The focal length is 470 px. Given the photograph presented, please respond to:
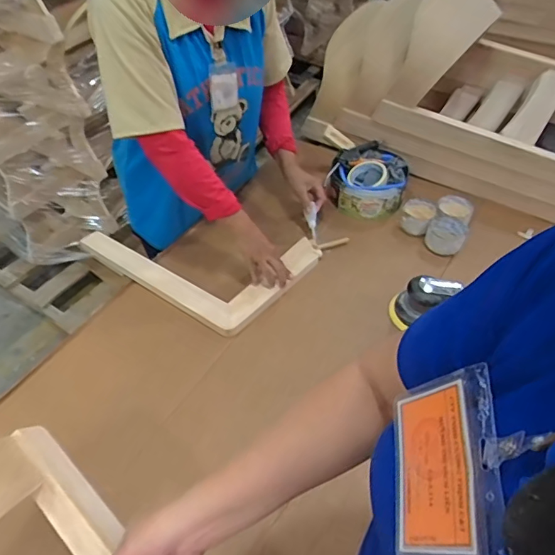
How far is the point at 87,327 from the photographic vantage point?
0.931 metres

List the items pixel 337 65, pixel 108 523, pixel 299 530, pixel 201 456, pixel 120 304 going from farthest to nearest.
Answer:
pixel 337 65 → pixel 120 304 → pixel 201 456 → pixel 299 530 → pixel 108 523

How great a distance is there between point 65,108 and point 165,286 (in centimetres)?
72.1

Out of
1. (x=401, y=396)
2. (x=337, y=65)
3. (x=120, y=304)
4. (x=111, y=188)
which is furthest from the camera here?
(x=111, y=188)

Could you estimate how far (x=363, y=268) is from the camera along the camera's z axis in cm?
106.9

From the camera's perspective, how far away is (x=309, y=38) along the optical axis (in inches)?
102.71

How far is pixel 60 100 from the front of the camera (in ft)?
4.476

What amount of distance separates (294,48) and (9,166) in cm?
176.9

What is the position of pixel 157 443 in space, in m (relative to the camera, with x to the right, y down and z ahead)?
(-0.203, 0.280, 0.800)

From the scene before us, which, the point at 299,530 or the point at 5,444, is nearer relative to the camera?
the point at 5,444

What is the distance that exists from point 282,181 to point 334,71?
1.287 feet

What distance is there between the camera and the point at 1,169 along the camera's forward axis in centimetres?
148.2

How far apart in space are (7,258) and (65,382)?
1.359 meters

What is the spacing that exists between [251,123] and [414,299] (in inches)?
20.04

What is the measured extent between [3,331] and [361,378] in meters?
1.786

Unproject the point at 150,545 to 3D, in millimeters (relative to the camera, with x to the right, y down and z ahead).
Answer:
(-120, 254, 451)

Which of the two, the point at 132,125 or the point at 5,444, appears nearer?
the point at 5,444

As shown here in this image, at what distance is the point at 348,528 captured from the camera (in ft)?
2.298

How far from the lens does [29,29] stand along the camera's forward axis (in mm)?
1265

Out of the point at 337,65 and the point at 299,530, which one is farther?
the point at 337,65

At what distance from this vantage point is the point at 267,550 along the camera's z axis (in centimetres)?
69.6

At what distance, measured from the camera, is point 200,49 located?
859mm

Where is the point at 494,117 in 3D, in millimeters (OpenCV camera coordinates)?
(665, -493, 1455)
